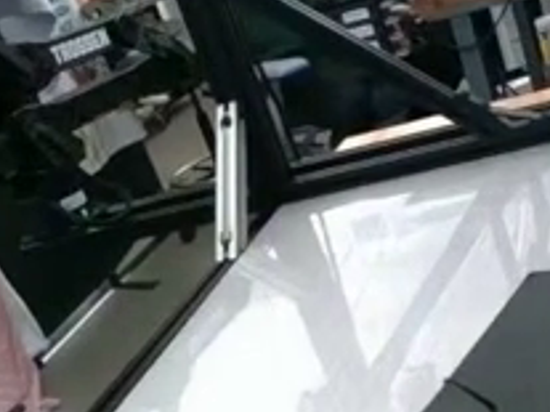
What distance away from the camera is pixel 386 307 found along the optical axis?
564 millimetres

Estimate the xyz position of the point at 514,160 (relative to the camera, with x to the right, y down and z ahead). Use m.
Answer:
(0.206, -0.039, 0.731)

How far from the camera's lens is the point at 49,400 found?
287.1 centimetres

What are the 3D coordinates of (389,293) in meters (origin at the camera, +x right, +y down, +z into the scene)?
(0.078, 0.059, 0.586)

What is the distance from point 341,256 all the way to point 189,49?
26.4 cm

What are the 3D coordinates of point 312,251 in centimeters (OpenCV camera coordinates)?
(3.2, 3.6, 71.0)

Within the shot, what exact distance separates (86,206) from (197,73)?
0.729 ft

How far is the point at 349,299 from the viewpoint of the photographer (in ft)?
1.968

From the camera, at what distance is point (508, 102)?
883mm

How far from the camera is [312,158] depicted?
87.8 centimetres

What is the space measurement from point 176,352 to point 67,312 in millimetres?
2719

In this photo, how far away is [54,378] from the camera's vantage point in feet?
9.819

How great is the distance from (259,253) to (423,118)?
276mm

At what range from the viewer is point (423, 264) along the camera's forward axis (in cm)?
60.5

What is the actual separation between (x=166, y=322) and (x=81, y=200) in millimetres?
327

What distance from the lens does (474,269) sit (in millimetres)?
565

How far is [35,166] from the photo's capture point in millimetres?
922

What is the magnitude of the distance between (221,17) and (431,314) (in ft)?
1.272
